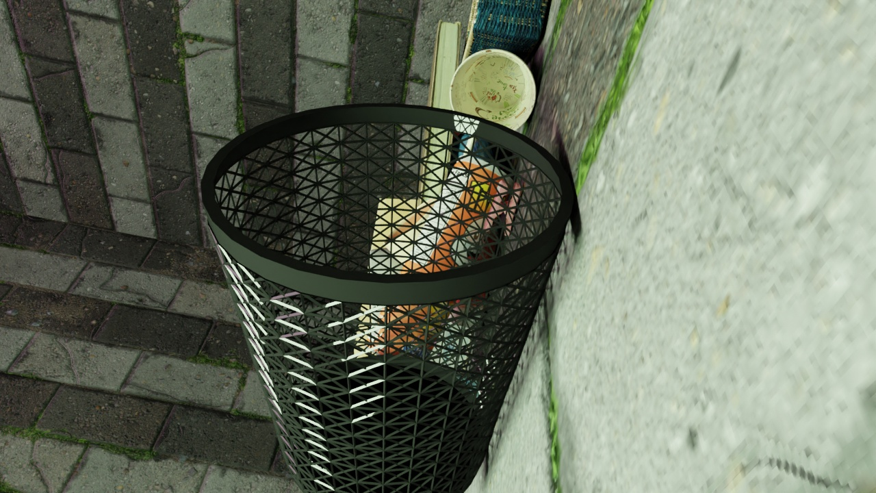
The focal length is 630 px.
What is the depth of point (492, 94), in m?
0.60
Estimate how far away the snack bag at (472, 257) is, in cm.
69.0
